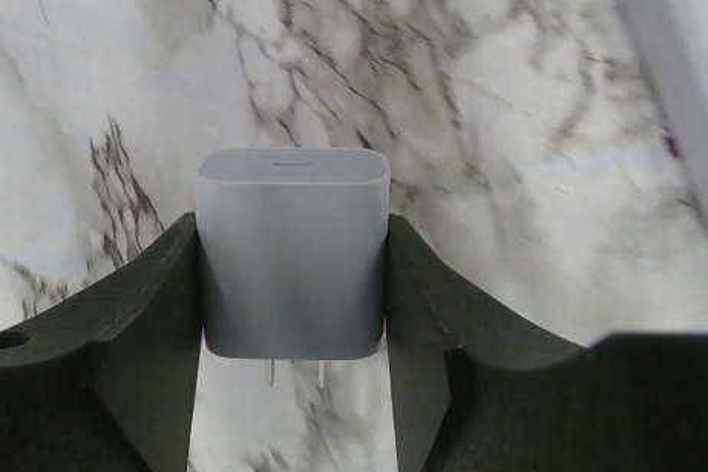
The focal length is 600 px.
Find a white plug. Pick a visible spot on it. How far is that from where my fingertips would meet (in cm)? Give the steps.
Where the fingertips would meet: pixel (296, 230), depth ≈ 14.9 cm
White plug: pixel (290, 216), depth ≈ 12.6 cm
Forward = object depth - fingertip depth = 12.6 - 14.9 = -2.3 cm
Right of the fingertips ≈ 0.0 cm
Down from the fingertips ≈ -0.6 cm
Straight-line distance = sqrt(forward^2 + right^2 + down^2) = sqrt((-2.3)^2 + 0.0^2 + (-0.6)^2) = 2.4 cm
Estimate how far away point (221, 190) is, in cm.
12.5
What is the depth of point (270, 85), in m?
0.177
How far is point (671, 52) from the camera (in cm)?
15.7
